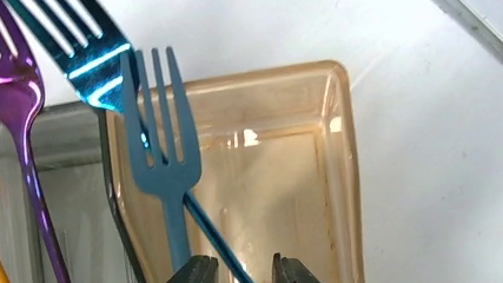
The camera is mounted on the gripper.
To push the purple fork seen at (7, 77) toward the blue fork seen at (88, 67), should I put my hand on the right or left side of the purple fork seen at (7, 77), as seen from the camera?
Left.
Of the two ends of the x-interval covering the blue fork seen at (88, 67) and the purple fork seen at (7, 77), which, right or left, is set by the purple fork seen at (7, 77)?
Left.
